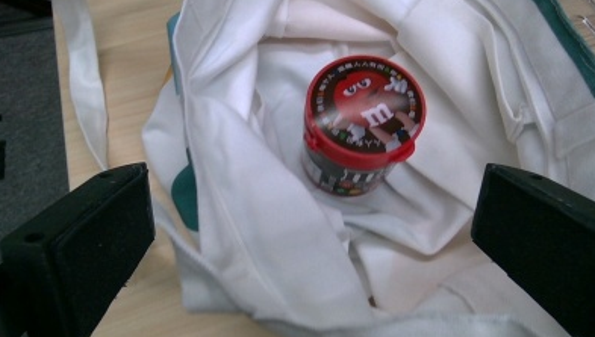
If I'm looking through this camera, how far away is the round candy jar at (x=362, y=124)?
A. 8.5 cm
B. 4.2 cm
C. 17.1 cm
C
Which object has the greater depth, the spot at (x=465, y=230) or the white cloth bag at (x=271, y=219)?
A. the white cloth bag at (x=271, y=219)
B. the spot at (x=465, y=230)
B
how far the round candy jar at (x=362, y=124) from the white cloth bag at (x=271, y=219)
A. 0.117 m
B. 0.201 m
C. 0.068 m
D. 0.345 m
C
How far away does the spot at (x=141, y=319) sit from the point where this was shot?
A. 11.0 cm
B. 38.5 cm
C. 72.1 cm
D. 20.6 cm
D
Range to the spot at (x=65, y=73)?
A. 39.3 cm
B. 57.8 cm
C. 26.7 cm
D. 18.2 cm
C
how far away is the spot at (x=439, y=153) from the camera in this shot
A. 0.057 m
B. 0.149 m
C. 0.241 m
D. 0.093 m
C
